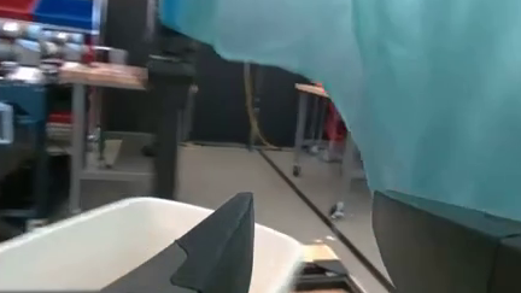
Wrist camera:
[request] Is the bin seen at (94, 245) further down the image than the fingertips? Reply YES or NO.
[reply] YES.
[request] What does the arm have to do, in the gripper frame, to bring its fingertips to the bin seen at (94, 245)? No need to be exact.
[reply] It's 17 cm to the left, 15 cm down and 18 cm forward.
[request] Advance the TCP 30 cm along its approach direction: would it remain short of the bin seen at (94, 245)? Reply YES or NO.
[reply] NO
